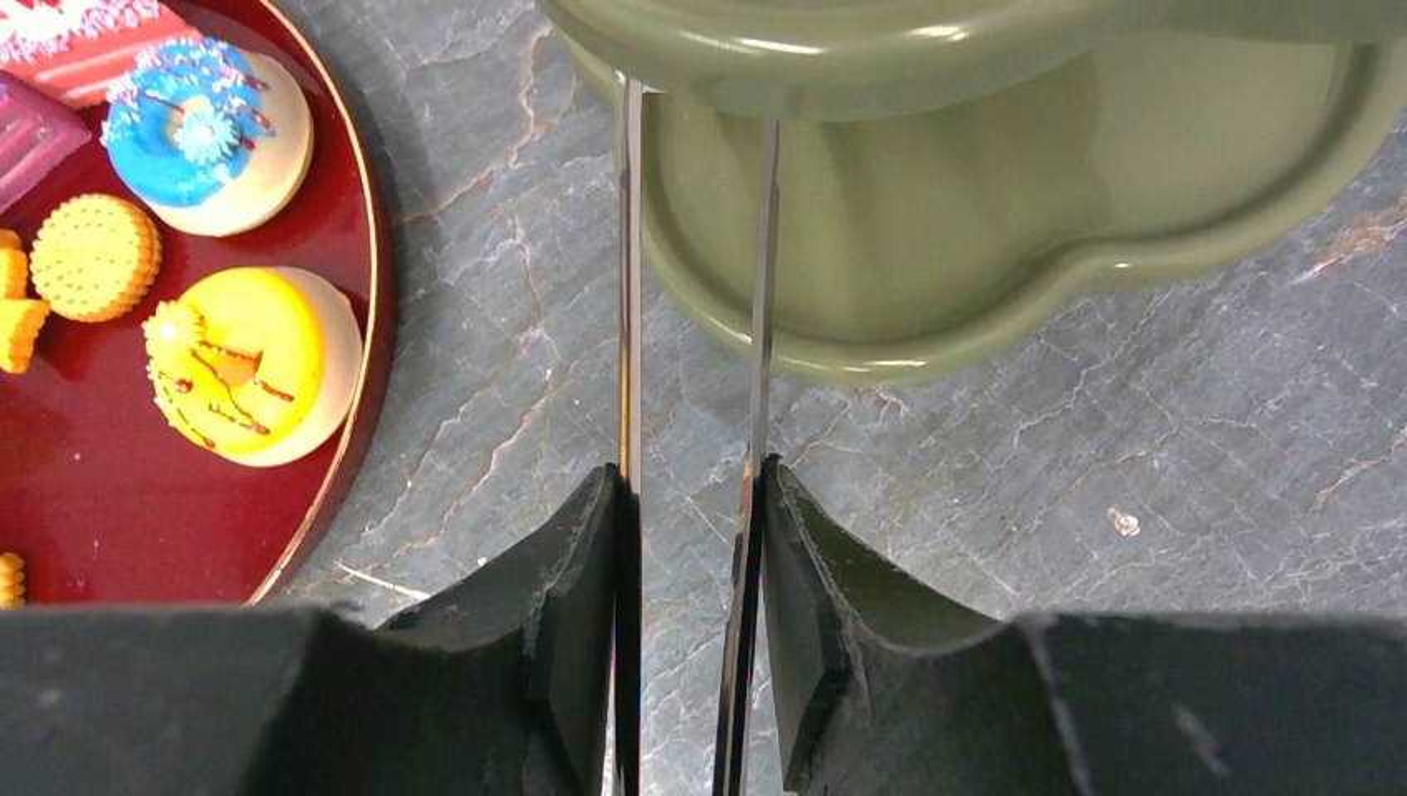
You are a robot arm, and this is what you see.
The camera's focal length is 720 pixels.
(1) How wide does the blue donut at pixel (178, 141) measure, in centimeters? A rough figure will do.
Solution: 6
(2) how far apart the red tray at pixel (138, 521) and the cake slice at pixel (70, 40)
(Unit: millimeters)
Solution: 176
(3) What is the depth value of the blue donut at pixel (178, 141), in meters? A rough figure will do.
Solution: 0.24
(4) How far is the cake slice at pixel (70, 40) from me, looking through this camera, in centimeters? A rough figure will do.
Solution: 26
